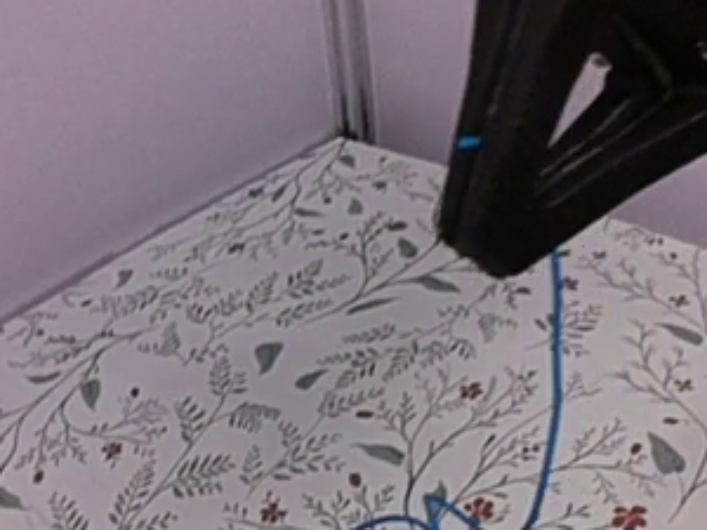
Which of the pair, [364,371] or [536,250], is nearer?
[536,250]

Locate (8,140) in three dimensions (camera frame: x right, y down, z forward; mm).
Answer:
(-262, -96, 568)

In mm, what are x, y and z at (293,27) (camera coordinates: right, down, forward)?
(-59, -227, 746)

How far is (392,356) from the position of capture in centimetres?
49.4

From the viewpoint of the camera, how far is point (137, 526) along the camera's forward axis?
398mm

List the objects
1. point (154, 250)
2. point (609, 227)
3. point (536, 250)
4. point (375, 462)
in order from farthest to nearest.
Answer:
point (154, 250)
point (609, 227)
point (375, 462)
point (536, 250)

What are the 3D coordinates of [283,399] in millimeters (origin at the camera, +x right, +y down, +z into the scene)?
(-42, 80, 474)

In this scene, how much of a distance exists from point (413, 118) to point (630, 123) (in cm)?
64.7

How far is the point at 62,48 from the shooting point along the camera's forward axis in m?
0.579

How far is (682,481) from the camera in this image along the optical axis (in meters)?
0.381

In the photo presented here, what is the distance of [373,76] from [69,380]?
0.451m

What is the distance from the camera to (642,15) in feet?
0.492

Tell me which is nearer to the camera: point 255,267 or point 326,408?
point 326,408

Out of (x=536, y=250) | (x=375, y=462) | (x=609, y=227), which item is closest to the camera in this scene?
(x=536, y=250)

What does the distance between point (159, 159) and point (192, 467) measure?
0.331m

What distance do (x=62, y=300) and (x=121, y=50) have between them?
8.00 inches

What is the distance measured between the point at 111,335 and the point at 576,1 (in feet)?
1.551

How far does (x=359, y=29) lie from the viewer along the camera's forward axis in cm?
78.0

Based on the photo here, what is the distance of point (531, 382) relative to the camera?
1.514 feet

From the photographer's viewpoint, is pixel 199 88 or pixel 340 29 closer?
pixel 199 88

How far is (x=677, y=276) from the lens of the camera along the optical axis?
0.534 metres

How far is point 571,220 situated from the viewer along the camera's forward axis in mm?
150
